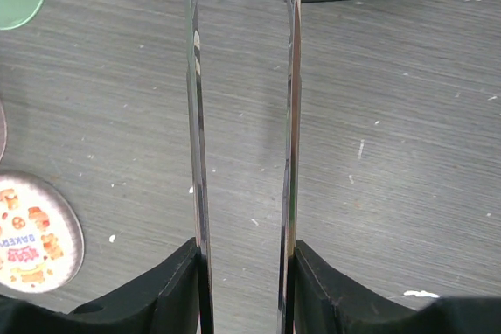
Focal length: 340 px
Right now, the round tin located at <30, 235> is 0.303 metres from the gripper tips.
